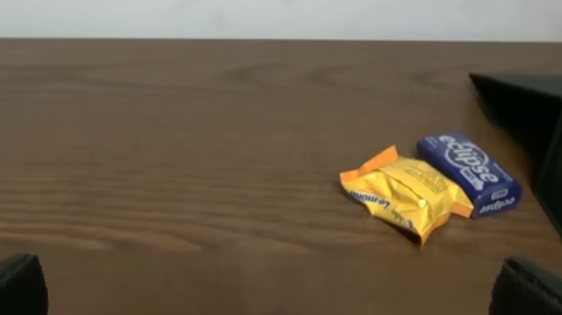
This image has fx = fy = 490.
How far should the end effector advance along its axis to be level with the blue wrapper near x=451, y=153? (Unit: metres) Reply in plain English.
0.245 m along the approach axis.

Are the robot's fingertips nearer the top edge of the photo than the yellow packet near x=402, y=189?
No.

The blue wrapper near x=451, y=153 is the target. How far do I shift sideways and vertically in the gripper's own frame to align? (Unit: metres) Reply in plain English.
It's 0.142 m right and 0.120 m down.

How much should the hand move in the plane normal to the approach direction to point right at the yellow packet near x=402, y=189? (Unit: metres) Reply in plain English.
You'd move 0.094 m right and 0.123 m down.

